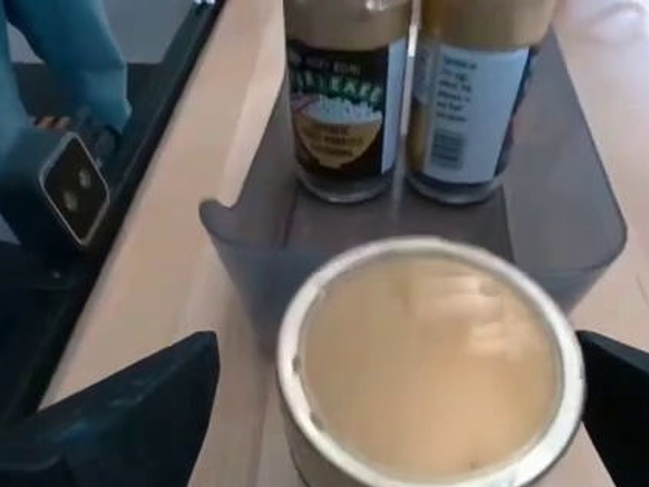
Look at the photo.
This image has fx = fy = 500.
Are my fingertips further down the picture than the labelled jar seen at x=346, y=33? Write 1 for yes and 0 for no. 1
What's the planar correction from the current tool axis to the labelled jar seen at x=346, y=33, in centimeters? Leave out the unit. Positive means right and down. [-0.9, -7.7]
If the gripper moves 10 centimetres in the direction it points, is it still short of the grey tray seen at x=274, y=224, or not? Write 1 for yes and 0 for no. 1
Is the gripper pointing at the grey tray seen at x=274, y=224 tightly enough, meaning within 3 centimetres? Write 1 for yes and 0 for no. 0
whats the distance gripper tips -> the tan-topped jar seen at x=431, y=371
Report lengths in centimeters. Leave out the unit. 1.7
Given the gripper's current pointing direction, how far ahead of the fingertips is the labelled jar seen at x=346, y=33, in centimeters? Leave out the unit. 13.2
